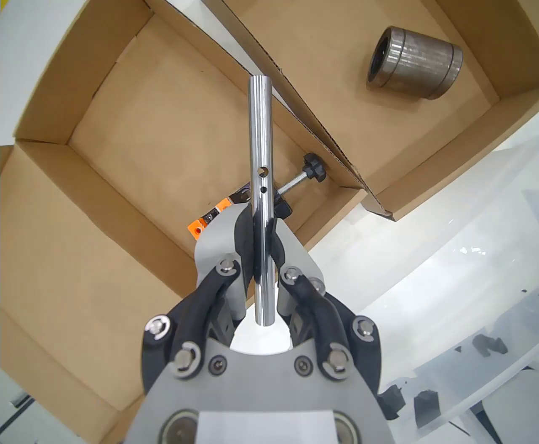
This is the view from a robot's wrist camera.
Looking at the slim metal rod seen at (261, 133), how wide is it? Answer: Looks like 1.4 centimeters.
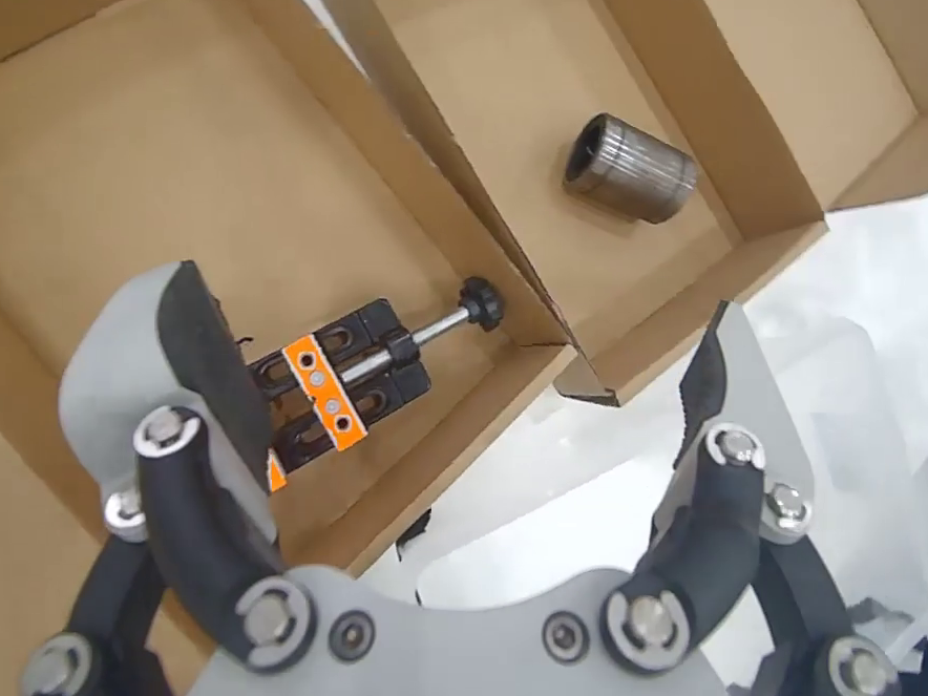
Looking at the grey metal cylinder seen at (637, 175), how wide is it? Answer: Looks like 5.1 centimeters.
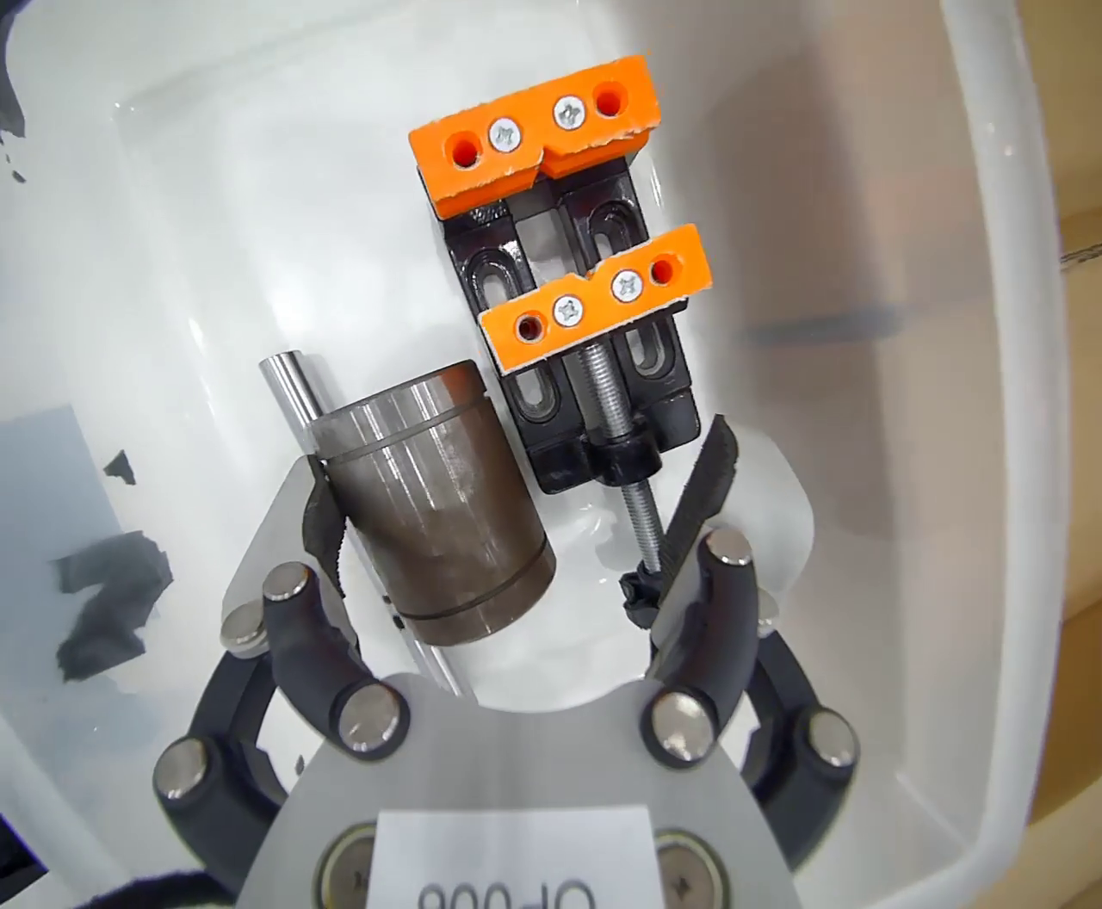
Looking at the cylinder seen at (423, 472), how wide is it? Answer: Looks like 4.9 centimeters.
